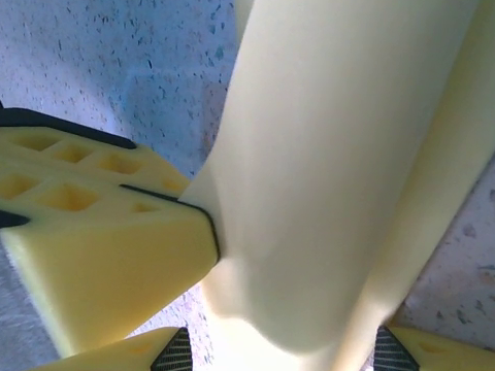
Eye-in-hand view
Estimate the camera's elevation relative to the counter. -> ~7.1 cm
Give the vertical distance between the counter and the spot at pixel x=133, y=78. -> ~0.0 cm
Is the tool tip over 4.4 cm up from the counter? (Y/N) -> N
